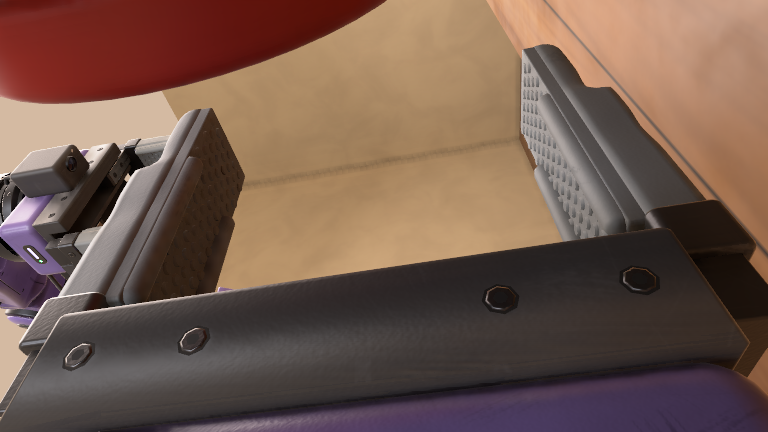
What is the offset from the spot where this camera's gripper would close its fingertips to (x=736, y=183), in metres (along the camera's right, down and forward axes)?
(0.138, 0.019, 0.026)

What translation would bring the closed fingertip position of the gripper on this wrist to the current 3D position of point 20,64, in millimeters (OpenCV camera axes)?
(-40, 13, -93)

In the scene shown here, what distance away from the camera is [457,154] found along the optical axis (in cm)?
380.5

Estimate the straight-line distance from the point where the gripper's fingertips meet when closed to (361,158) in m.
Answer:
3.76

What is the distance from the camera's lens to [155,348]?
6.6cm

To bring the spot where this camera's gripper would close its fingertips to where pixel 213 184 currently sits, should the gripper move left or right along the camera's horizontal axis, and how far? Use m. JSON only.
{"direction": "left", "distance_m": 0.046}

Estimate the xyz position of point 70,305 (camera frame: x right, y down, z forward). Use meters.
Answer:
(-0.059, 0.017, 0.088)

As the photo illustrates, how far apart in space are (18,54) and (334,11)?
38mm

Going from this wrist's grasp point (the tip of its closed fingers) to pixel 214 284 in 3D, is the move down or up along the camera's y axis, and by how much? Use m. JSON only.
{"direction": "down", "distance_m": 0.050}

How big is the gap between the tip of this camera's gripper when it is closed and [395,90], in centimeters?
344.5

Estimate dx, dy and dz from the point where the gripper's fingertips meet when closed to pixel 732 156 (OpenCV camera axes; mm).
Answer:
(136, 9, 26)

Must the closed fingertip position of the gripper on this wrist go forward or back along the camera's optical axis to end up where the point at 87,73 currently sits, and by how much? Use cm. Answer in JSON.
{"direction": "back", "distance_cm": 9.4}

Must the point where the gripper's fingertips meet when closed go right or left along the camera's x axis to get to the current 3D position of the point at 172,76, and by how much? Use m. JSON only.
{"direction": "left", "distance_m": 0.022}

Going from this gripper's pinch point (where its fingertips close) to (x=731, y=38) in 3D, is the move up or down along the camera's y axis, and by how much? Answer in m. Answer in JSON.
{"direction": "up", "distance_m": 0.032}

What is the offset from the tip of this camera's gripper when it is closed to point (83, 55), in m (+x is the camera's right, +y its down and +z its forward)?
(-0.031, 0.013, -0.095)

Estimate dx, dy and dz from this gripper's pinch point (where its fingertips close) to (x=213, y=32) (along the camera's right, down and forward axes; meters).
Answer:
(-0.016, 0.010, -0.095)

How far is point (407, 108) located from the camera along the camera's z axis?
11.739 feet

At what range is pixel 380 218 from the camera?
340.8 cm
